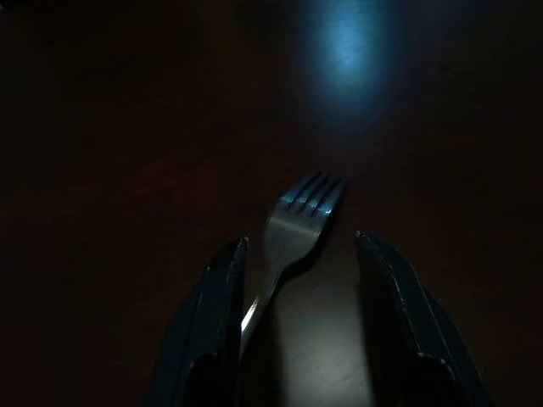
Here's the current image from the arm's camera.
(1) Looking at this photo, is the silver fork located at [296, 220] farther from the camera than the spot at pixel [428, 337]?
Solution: Yes
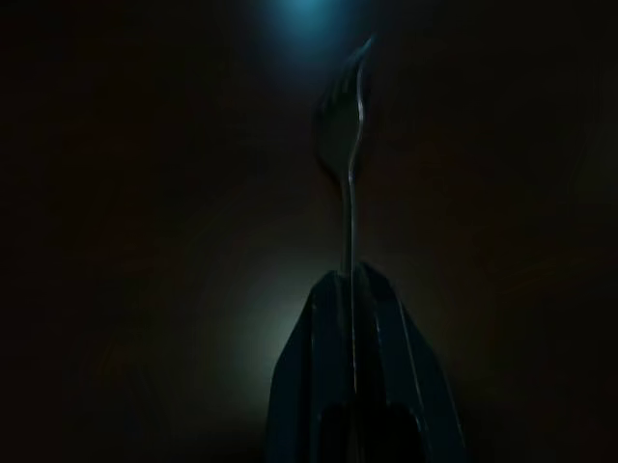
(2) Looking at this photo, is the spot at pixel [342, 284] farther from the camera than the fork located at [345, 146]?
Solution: No
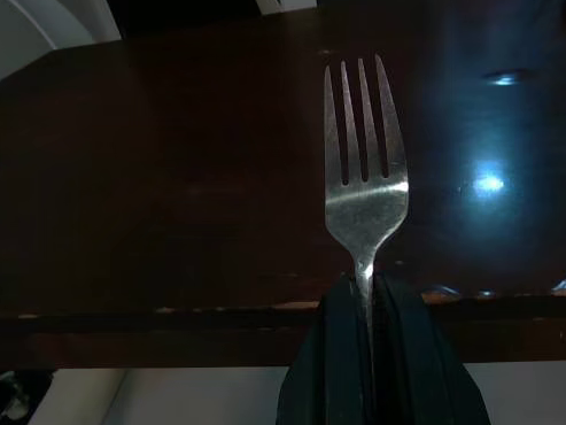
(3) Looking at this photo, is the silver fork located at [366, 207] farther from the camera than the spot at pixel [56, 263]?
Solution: No
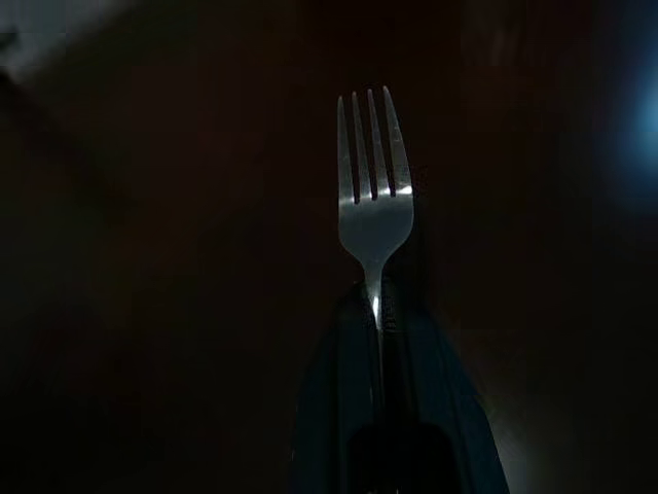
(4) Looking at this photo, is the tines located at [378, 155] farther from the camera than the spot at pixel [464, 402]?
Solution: Yes
